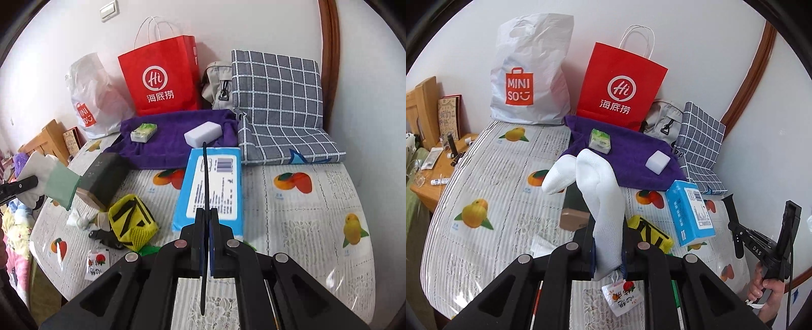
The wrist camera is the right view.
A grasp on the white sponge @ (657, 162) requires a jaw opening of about 52 millimetres.
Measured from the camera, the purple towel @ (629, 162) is 429 millimetres away.
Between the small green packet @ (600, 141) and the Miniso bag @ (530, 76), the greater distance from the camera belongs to the small green packet.
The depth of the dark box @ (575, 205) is 227 millimetres.
